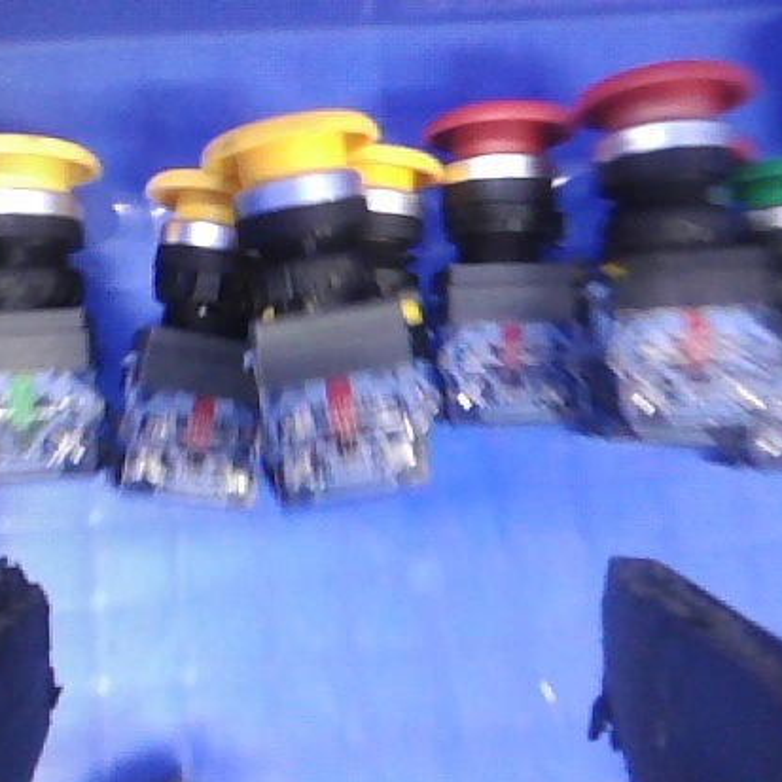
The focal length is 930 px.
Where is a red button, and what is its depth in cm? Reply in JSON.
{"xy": [676, 89], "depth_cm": 19.8}
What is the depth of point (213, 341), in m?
0.212
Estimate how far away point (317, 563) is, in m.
0.242
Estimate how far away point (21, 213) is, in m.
0.206
